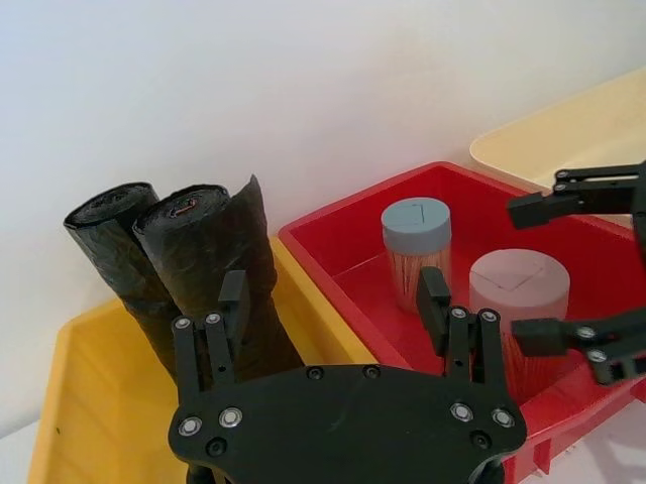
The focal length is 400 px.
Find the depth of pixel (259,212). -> 20.2cm
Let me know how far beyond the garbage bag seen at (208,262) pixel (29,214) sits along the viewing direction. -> 9.1cm
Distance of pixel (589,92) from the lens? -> 44.3cm
